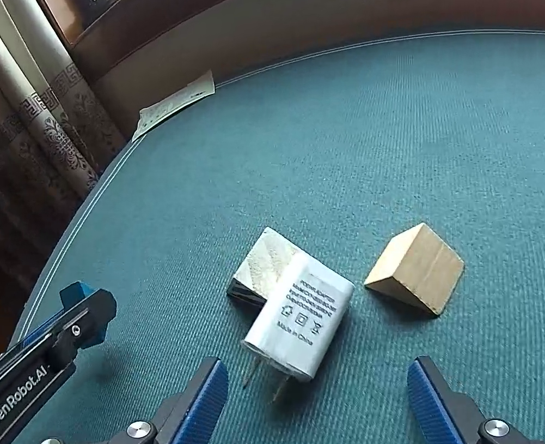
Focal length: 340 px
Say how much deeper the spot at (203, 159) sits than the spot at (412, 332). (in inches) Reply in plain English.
The spot at (203, 159) sits deeper in the scene than the spot at (412, 332), by 7.4 inches.

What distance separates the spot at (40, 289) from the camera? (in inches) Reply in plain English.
The camera sees the spot at (40, 289) at a depth of 12.4 inches.

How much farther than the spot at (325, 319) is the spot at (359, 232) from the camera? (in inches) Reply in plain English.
The depth offset of the spot at (359, 232) relative to the spot at (325, 319) is 1.8 inches.

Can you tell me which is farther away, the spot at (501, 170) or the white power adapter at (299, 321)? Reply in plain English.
From the camera's viewpoint, the farther of the spot at (501, 170) and the white power adapter at (299, 321) is the spot at (501, 170).

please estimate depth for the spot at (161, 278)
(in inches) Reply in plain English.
Looking through the camera, the spot at (161, 278) is about 8.5 inches away.

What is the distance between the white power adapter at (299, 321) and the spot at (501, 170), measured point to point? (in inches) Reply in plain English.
Straight-line distance, the white power adapter at (299, 321) to the spot at (501, 170): 5.5 inches.

